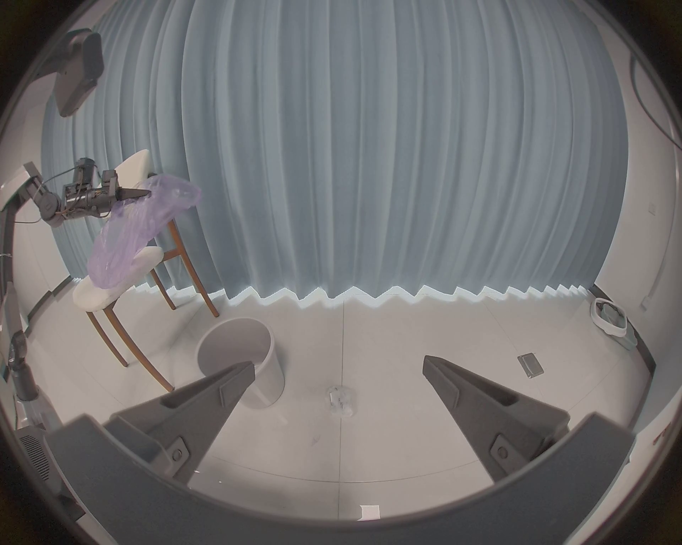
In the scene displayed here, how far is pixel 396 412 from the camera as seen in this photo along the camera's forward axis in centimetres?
45.4

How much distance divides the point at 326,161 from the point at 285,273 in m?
0.547

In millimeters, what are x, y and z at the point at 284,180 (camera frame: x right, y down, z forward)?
(-194, -323, 587)

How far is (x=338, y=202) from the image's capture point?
650mm

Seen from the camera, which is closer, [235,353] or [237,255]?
[235,353]

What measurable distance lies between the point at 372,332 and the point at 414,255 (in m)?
0.376

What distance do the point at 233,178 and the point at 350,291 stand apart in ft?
2.320

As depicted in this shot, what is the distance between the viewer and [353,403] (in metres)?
0.485

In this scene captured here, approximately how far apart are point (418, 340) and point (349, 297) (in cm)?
36.5

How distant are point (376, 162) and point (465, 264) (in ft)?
1.920

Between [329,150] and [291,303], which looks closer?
[329,150]

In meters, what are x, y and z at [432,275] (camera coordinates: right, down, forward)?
(0.437, 0.010, 0.826)

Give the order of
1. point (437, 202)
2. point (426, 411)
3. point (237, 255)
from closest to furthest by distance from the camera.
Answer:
point (426, 411) → point (437, 202) → point (237, 255)

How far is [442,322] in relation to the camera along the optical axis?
2.299 feet

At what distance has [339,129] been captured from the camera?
503 mm

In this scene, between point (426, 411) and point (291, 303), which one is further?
point (291, 303)

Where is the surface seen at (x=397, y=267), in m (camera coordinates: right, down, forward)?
(0.259, -0.030, 0.818)

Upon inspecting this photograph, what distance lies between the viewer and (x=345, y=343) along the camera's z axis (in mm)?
670

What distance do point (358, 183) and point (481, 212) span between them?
0.501 metres

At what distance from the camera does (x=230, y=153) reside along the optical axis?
1.724ft

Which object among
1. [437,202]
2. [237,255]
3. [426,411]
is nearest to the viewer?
[426,411]

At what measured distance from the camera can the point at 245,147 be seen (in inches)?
21.57

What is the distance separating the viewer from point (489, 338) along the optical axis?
0.596 metres
